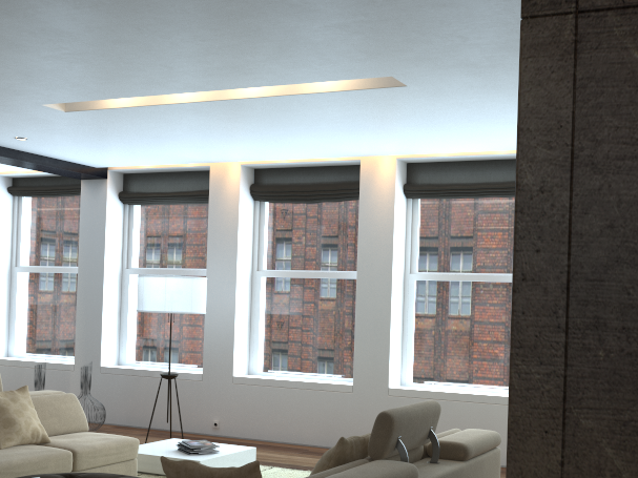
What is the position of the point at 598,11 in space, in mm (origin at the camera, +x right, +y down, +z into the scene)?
(501, -408, 1688)

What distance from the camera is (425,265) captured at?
965 centimetres

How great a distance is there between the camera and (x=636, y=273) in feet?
5.29

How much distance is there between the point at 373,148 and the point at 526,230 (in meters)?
7.29

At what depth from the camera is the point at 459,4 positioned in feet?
15.3

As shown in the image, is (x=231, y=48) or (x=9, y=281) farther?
(x=9, y=281)

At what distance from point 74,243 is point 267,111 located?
521 cm

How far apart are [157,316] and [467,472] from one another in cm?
635

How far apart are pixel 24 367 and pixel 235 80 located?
256 inches

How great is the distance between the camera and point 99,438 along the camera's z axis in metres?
7.20

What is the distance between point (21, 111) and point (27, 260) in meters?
4.67

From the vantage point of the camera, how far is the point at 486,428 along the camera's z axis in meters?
8.85

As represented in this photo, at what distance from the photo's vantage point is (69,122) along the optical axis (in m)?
8.20

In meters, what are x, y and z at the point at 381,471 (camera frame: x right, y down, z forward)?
(0.30, 1.12, 4.42)

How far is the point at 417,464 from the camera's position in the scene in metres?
5.27

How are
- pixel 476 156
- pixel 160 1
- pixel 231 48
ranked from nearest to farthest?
pixel 160 1 → pixel 231 48 → pixel 476 156

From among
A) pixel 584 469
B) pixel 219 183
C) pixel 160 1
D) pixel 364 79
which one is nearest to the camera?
pixel 584 469

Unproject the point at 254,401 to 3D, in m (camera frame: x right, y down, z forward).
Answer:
(-0.69, 1.76, 10.01)

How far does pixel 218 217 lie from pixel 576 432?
8.92 metres

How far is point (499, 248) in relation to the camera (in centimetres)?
931

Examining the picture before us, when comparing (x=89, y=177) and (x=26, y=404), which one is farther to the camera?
(x=89, y=177)

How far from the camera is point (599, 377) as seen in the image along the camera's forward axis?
163 centimetres

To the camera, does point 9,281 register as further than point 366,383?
Yes
